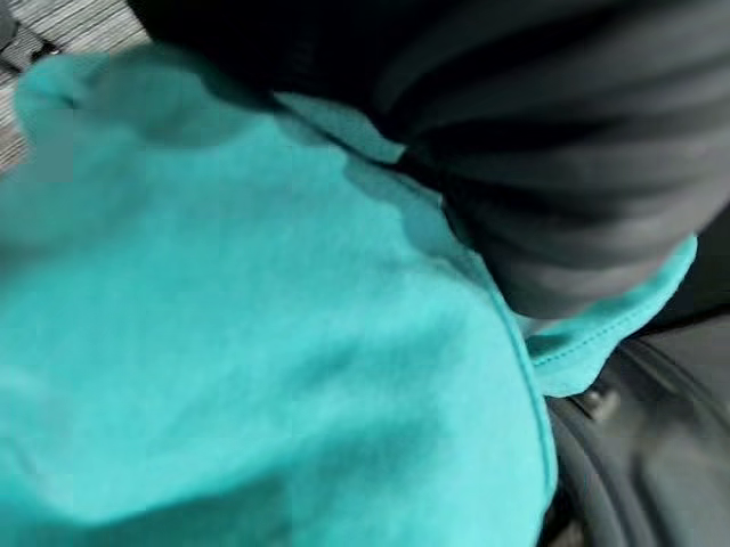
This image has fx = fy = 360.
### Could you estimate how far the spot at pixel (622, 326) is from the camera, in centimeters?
The camera is 9.1 cm from the spot at pixel (622, 326).

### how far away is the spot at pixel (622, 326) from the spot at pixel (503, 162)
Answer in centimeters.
Around 6.2 cm.

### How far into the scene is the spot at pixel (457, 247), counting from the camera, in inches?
I'd say 3.0 in.

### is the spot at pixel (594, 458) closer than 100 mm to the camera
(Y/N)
N

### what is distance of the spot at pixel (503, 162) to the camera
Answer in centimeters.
The depth is 5.7 cm.

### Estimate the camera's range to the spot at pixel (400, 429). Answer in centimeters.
Maybe 6.9 cm.

